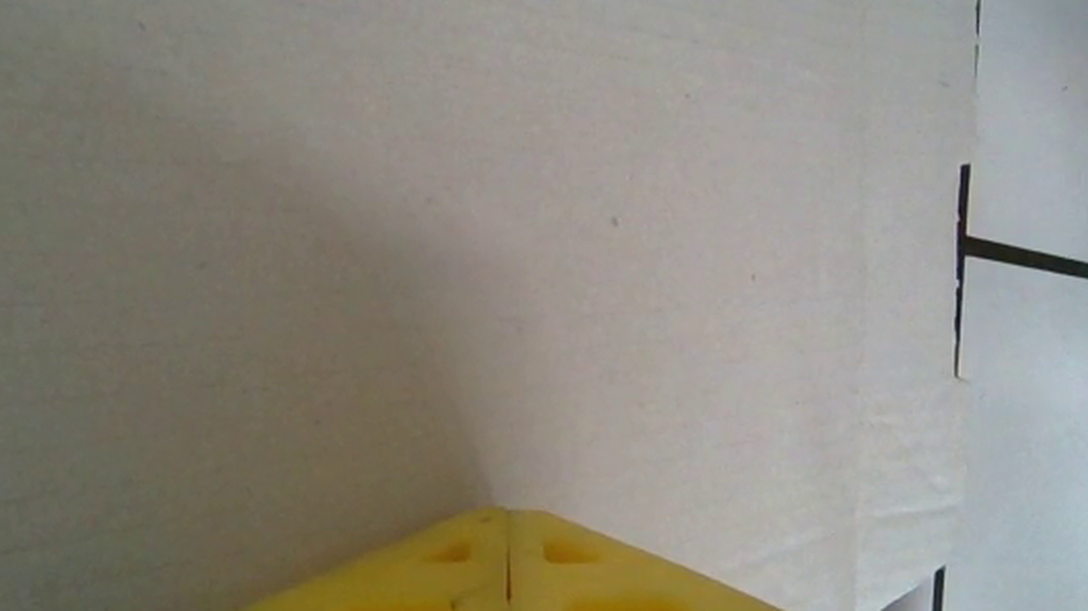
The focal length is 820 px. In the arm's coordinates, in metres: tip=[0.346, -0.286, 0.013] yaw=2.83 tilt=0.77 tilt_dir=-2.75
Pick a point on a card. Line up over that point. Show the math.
Card: pixel (348, 128)
Going straight down, the gripper lands at: (477, 541)
Gap right in the image ≈ -0.017 m
Gap up in the image ≈ 0.047 m
Image right, in the arm's axes = (cos(yaw), sin(yaw)) = (cos(2.83), sin(2.83)) = (-0.952, 0.307)
Image up, in the arm's axes = (-sin(yaw), cos(yaw)) = (-0.307, -0.952)
Move = gap right × image right + gap up × image up = -0.017 × (-0.952, 0.307) + 0.047 × (-0.307, -0.952) = (0.002, -0.050) m
Target = tip + move = (0.346, -0.286) + (0.002, -0.050) = (0.348, -0.336) m
Length of the move = √(0.002² + (-0.050)²) = 0.050 m
Lined up before the move (within 0.02 m)? 0.050 ≥ 0.02, so no
